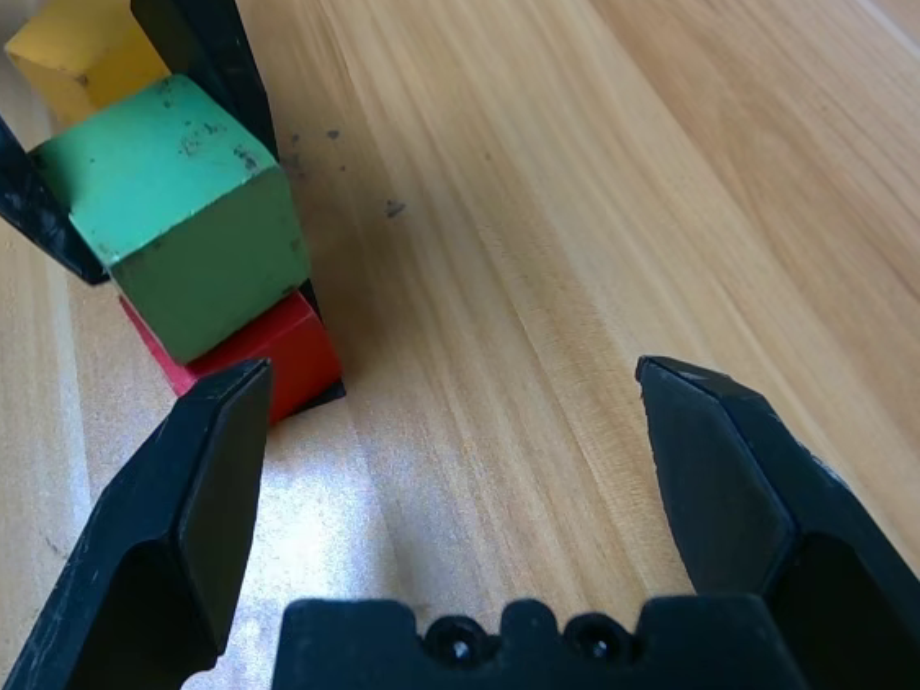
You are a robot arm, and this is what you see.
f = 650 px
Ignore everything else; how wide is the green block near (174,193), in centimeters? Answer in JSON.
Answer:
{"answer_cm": 4.0}
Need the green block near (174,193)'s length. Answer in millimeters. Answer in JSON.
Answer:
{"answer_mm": 56}
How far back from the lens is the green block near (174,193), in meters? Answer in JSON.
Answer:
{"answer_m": 0.128}
